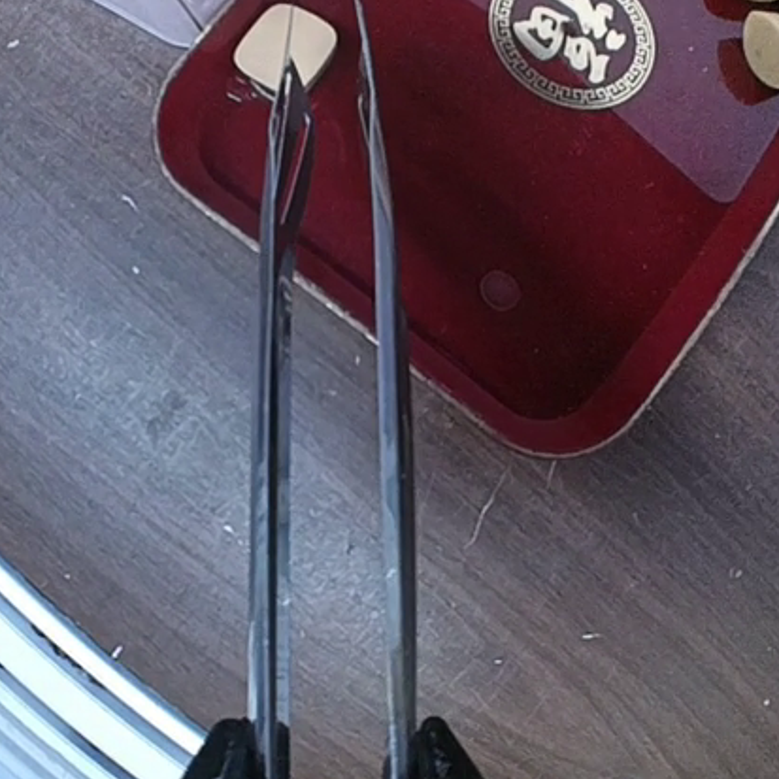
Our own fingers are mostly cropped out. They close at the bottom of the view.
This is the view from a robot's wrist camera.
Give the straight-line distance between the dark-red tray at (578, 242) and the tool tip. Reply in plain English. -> Something like 153 mm.
